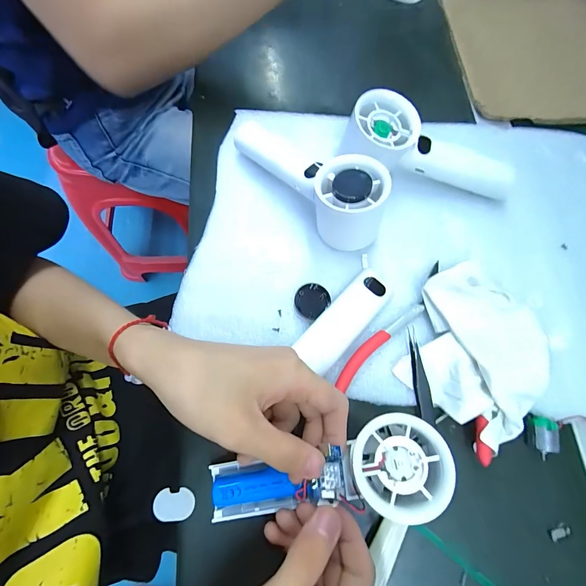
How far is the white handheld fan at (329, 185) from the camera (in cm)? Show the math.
Edge pixels: (234, 144), (391, 190)
True size ≈ 14.1 cm
Size in pixels = √((391 - 234)² + (190 - 144)²) = 164 px
Focal length ≈ 320 px
Depth = focal length × true size / size in pixels = 320 × 14.1 / 164 = 27.5 cm
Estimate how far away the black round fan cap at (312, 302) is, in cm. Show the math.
Edge pixels: (298, 313), (323, 287)
True size ≈ 3.0 cm
Size in pixels = √((323 - 298)² + (313 - 287)²) = 36 px
Depth = focal length × true size / size in pixels = 320 × 3.0 / 36 = 26.7 cm
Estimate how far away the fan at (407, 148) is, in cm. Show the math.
Edge pixels: (347, 121), (515, 173)
True size ≈ 15.9 cm
Size in pixels = √((515 - 347)² + (173 - 121)²) = 176 px
Depth = focal length × true size / size in pixels = 320 × 15.9 / 176 = 28.9 cm
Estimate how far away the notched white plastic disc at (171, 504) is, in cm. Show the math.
Edge pixels: (152, 504), (195, 504)
True size ≈ 3.1 cm
Size in pixels = 195 - 152 = 43 px
Depth = focal length × true size / size in pixels = 320 × 3.1 / 43 = 23.1 cm
